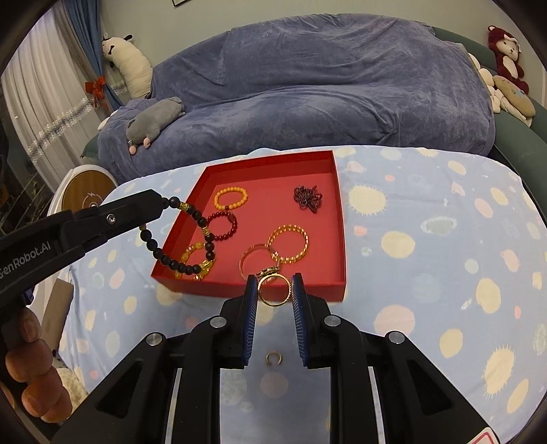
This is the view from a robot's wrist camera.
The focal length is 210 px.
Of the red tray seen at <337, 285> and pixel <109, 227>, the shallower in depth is pixel <109, 227>.
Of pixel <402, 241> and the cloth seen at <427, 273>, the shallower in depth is the cloth seen at <427, 273>.
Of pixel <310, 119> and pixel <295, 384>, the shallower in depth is pixel <295, 384>.
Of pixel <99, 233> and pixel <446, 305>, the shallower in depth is pixel <99, 233>.
